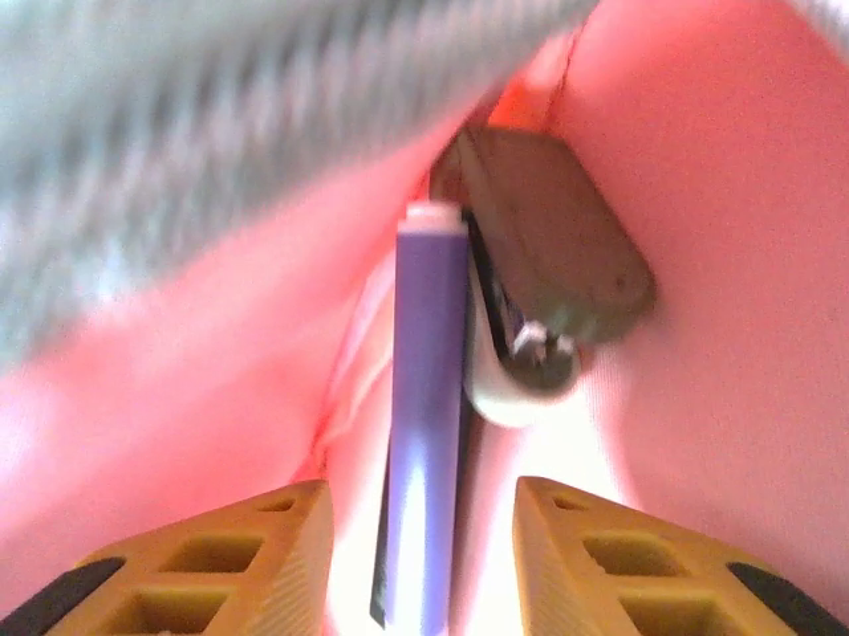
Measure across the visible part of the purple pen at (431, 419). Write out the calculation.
Physical span ≈ 1.5 cm
Edge pixels: (391, 417), (460, 422)
Span in the image = √((460 - 391)² + (422 - 417)²) = 69 px
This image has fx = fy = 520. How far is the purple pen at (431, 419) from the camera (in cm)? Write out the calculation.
Depth = focal length · physical span / span in the image = 520 · 1.5 / 69 = 11.3 cm
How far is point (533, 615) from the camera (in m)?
0.080
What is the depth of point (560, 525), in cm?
7.3
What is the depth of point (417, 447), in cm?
11.5
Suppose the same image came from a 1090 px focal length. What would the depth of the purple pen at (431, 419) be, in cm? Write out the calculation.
Depth = focal length · physical span / span in the image = 1090 · 1.5 / 69 = 23.7 cm
